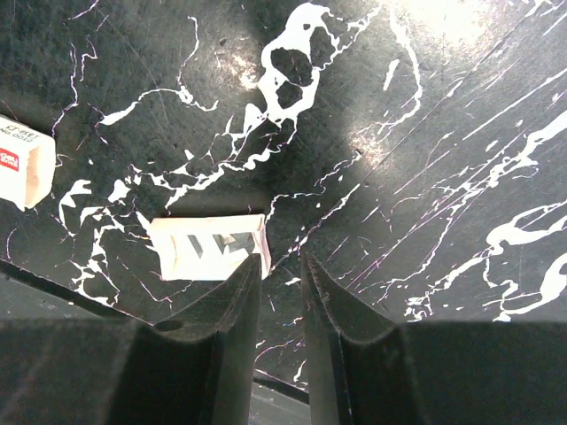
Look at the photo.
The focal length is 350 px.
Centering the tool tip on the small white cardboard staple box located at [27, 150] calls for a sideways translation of 99 mm left.
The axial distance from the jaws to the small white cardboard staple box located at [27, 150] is 25 mm.
